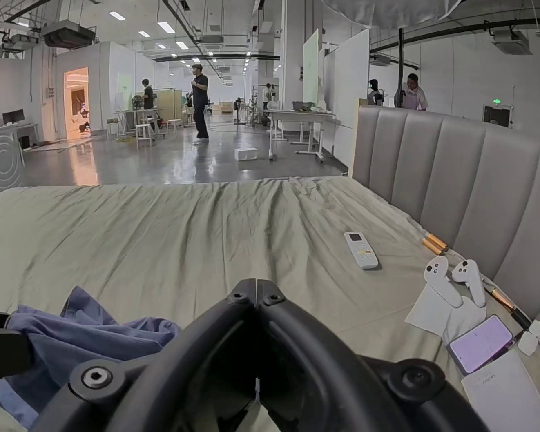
the spot at (312, 226) distance to camera (cm) = 66
depth at the spot at (306, 125) (cm) = 483
the spot at (405, 112) z distance from camera (cm) = 66
sensor-to-spot at (436, 152) distance (cm) = 55
range to the spot at (350, 136) (cm) = 273
additional distance the spot at (388, 67) beyond the spot at (86, 219) (cm) = 633
